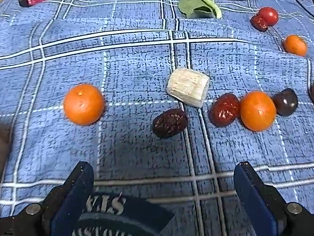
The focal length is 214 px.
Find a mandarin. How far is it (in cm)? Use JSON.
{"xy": [84, 104], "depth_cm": 15.4}
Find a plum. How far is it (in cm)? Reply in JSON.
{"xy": [285, 101], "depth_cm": 17.4}
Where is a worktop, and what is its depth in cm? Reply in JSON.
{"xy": [130, 52], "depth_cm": 21.1}
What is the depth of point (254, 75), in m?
0.21
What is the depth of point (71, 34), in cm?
20.1
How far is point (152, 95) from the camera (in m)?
0.19
